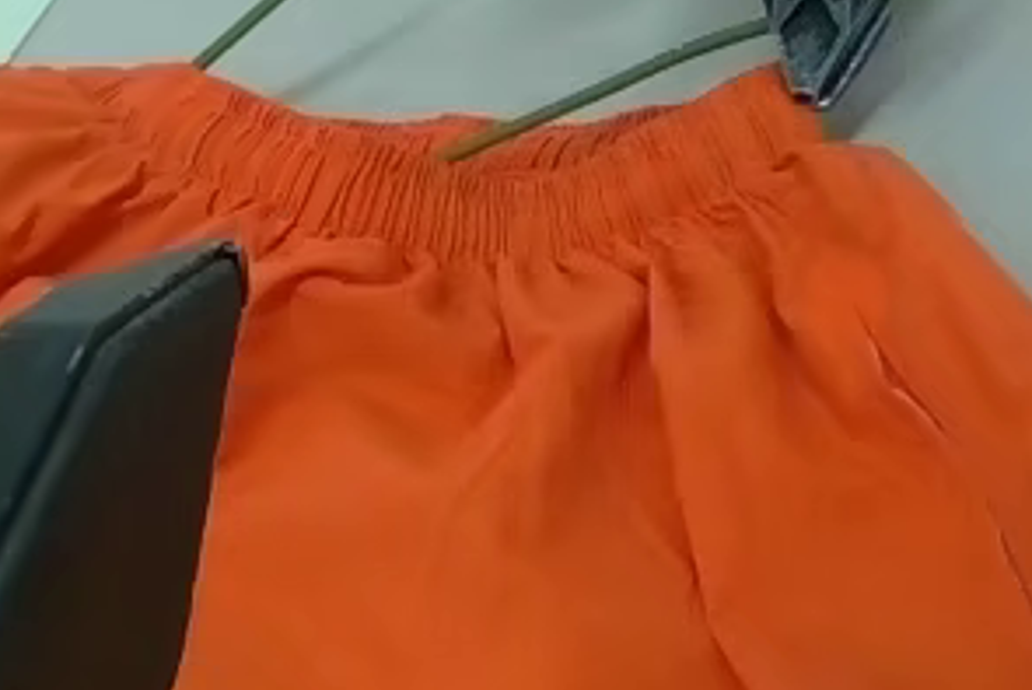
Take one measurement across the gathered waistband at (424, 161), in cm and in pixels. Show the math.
Actual size ~ 16.3 cm
Edges: (159, 161), (778, 161)
Apparent size = 778 - 159 = 619 px
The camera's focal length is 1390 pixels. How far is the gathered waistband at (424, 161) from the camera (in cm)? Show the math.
Depth = focal length * actual size / apparent size = 1390 * 16.3 / 619 = 36.6 cm
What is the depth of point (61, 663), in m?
0.07
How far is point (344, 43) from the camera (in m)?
0.45
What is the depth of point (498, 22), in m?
0.44
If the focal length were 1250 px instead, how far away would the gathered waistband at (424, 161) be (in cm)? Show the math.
Depth = focal length * actual size / apparent size = 1250 * 16.3 / 619 = 32.9 cm
